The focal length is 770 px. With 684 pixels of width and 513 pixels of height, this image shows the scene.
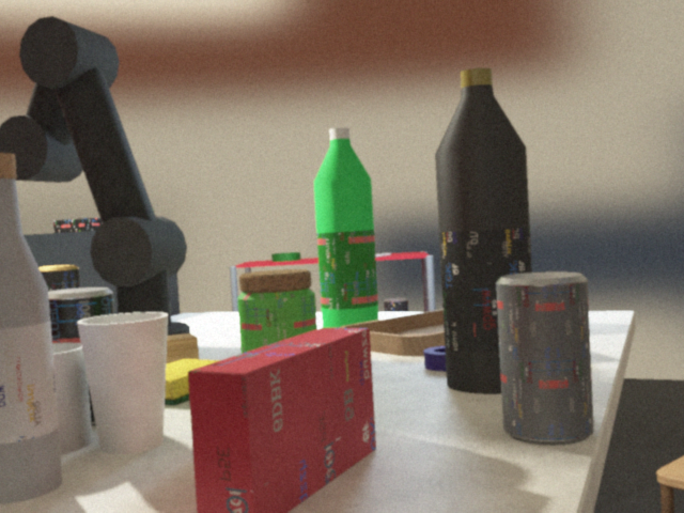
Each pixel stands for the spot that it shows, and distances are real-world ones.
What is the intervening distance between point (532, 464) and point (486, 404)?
0.555ft

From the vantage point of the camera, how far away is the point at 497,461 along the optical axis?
53.8 centimetres

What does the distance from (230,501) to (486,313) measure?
36.9 centimetres

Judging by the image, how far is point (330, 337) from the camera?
0.538 m

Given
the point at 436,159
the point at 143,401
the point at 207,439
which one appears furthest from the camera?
the point at 436,159

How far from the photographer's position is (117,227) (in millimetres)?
1041

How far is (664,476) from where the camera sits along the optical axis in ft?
6.146

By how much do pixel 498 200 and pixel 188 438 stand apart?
1.158 feet

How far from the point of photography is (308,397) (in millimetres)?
485

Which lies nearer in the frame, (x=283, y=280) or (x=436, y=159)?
(x=283, y=280)

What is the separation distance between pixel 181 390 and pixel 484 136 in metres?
0.384

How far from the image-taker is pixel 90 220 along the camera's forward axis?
6.676 feet

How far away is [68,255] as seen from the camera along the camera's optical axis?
1.295m

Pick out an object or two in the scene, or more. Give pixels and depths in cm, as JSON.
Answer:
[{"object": "box", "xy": [281, 420], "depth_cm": 45.5}, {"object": "bottle", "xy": [479, 230], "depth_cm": 72.9}]

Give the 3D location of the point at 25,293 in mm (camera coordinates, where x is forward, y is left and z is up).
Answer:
(501, 210, -24)

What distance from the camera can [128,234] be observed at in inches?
40.83

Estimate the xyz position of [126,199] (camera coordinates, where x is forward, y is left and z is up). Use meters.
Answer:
(1.061, 0.300, 0.080)

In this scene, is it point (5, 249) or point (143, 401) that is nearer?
point (5, 249)
